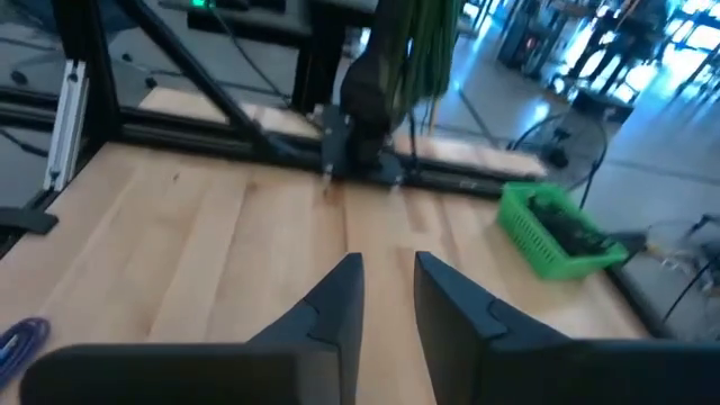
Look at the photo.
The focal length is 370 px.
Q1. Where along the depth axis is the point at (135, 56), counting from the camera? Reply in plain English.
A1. The point at (135, 56) has a depth from the camera of 249.0 cm.

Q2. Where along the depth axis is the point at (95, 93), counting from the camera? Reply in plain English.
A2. The point at (95, 93) has a depth from the camera of 45.3 cm.

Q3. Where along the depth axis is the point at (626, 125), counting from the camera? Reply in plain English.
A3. The point at (626, 125) has a depth from the camera of 407.0 cm.

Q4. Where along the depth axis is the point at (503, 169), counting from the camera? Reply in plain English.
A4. The point at (503, 169) has a depth from the camera of 70.4 cm.

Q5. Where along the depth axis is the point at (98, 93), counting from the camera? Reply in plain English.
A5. The point at (98, 93) has a depth from the camera of 45.5 cm.

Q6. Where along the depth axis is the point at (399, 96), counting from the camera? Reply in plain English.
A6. The point at (399, 96) has a depth from the camera of 47.7 cm.

